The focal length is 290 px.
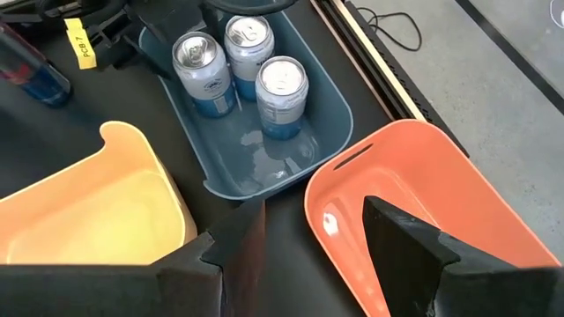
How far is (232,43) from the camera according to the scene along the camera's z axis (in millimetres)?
354

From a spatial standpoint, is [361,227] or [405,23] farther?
[405,23]

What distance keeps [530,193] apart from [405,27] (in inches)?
40.56

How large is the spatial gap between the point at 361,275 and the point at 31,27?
26.22 inches

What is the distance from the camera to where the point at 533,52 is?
5.079ft

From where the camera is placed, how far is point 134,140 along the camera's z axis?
347mm

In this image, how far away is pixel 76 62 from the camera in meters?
0.489

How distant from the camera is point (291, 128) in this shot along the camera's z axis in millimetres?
404

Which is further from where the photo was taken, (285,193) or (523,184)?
(523,184)

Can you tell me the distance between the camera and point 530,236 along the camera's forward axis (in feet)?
0.947

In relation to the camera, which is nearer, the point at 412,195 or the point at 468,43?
the point at 412,195

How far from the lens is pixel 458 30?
62.71 inches

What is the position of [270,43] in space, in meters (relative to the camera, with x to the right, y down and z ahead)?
(-0.020, -0.146, 0.363)

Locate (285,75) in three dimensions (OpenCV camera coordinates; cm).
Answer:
(0.0, -9.9, 33.8)

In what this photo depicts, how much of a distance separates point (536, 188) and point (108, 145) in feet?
5.355

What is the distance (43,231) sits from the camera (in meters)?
0.392

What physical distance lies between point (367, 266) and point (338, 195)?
0.338 feet

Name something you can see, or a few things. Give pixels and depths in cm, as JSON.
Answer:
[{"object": "blue bin", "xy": [326, 97], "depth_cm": 36.2}, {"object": "orange bin", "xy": [414, 184], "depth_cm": 41.2}]
